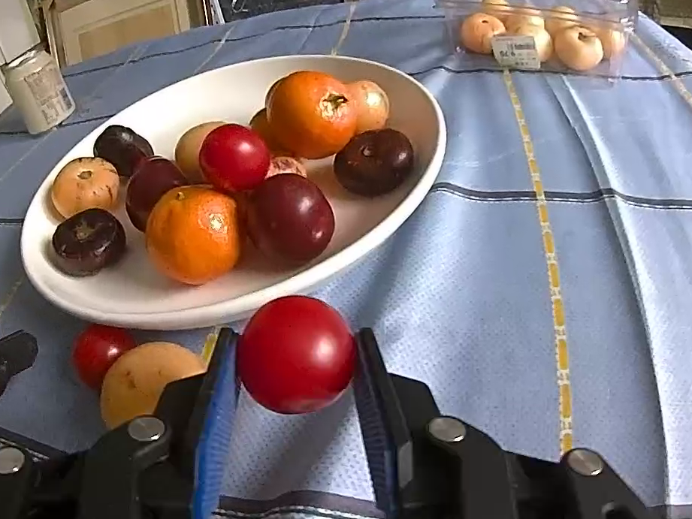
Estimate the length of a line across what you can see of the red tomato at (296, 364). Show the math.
Actual span ≈ 3.0 cm
Edges: (296, 297), (296, 414)
Apparent span = 414 - 297 = 117 px
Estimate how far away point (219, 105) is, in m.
0.354
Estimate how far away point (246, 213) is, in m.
0.204
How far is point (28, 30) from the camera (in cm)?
136.5
